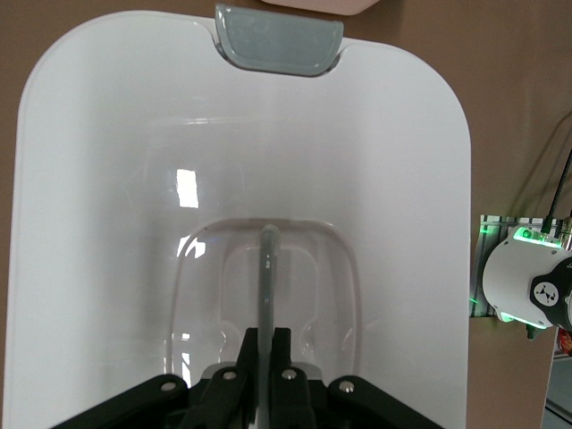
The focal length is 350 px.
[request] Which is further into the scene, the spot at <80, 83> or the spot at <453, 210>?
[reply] The spot at <453, 210>.
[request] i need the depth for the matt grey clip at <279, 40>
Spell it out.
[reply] Seventeen centimetres.
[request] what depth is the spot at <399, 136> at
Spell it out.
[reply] Nineteen centimetres.
